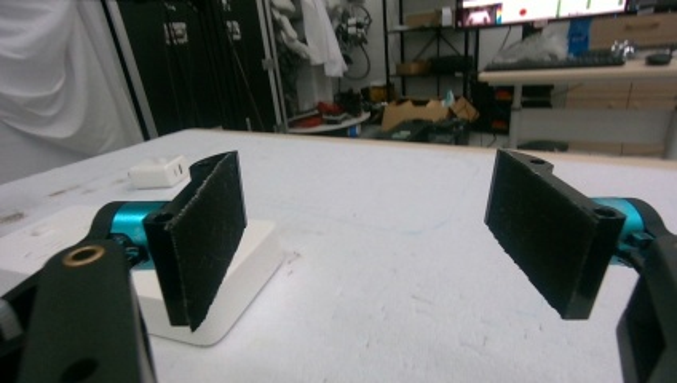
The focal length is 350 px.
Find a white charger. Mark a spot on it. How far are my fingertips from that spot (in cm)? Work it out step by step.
Where the fingertips would meet: pixel (365, 211), depth ≈ 11.2 cm
White charger: pixel (160, 171), depth ≈ 40.4 cm
Forward = object depth - fingertip depth = 40.4 - 11.2 = 29.2 cm
Right of the fingertips ≈ -21.7 cm
Down from the fingertips ≈ -2.9 cm
Straight-line distance = √(forward² + right² + down²) = √(29.2² + (-21.7)² + (-2.9)²) = 36.5 cm
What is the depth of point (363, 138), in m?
2.957
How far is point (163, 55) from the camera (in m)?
1.627
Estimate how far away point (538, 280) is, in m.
0.089
